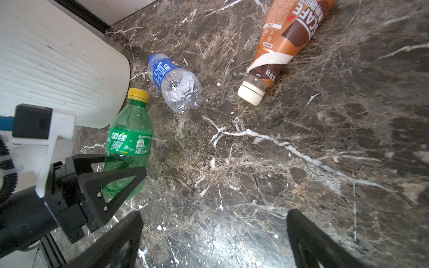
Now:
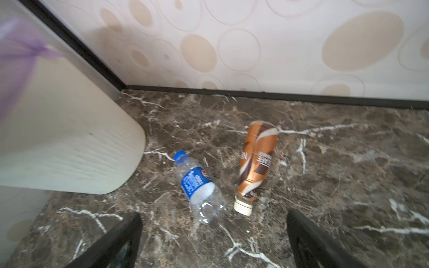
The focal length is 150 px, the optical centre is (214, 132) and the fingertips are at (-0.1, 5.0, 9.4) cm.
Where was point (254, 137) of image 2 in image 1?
out of view
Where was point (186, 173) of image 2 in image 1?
[155, 67]
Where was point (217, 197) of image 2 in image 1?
[187, 80]
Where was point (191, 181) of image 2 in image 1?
[159, 72]
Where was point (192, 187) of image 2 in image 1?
[161, 76]
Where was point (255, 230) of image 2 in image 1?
[240, 109]
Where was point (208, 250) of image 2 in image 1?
[193, 143]
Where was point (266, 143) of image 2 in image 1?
out of view
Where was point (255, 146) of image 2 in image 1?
out of view
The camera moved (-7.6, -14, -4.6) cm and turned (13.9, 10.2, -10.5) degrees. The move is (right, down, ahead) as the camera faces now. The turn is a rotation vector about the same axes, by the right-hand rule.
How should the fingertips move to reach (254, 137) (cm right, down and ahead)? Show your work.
Match in image 1: out of view, so can't triangulate
Depth ≈ 28.7 cm
Right of the camera = (x - centre x) * depth / focal length = (254 - 214) * 28.7 / 150 = 7.7 cm
Down from the camera = (y - centre y) * depth / focal length = (137 - 132) * 28.7 / 150 = 1.0 cm
Offset = (right, down, depth) - fingertips = (7.7, 1.0, 28.7) - (-0.1, 5.0, 9.4) = (7.8, -4.0, 19.3) cm
Between the fingers? no
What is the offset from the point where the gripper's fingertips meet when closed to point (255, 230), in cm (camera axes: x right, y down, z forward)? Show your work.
Match in image 1: (240, 109)
Lens distortion: small, but non-square pixels can throw off triangulation
Depth ≈ 27.1 cm
Right of the camera ≈ 7.4 cm
Down from the camera ≈ 16.6 cm
Offset = (right, down, depth) - fingertips = (7.4, 16.6, 27.1) - (-0.1, 5.0, 9.4) = (7.5, 11.6, 17.7) cm
Between the fingers? no
